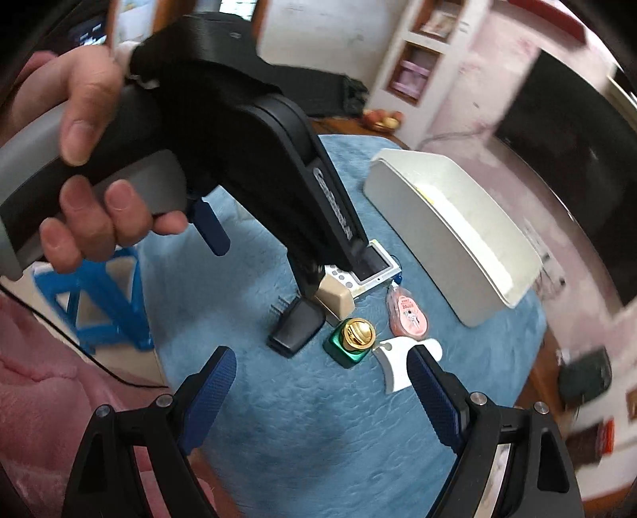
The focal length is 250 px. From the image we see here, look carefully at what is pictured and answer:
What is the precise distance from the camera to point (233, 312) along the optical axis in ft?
0.770

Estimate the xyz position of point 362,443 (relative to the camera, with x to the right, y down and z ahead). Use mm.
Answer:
(38, 151, 192)

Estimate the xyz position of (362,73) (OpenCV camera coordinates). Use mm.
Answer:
(423, -2188, 1874)

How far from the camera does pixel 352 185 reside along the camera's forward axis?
41.1 cm

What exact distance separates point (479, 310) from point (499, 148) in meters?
1.109

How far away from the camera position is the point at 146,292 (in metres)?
0.215

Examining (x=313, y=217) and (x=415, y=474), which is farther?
(x=415, y=474)

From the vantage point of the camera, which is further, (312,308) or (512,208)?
(512,208)

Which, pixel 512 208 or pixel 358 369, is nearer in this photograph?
pixel 358 369

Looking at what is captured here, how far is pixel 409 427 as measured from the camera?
0.209 m

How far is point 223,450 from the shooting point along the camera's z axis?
0.527ft

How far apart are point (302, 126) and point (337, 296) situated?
0.598ft

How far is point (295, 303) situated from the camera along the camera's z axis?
9.21 inches

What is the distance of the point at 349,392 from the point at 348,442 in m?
0.050

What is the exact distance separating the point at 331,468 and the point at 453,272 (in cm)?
26.8

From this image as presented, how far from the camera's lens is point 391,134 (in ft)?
3.854

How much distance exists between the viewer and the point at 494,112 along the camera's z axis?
75.4cm

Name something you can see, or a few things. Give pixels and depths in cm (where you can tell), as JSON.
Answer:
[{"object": "blue stool", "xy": [104, 302]}, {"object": "adapter", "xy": [297, 327], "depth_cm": 22.2}, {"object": "bottle", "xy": [354, 336], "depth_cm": 21.2}, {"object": "beige block", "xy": [337, 298], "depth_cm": 23.2}]
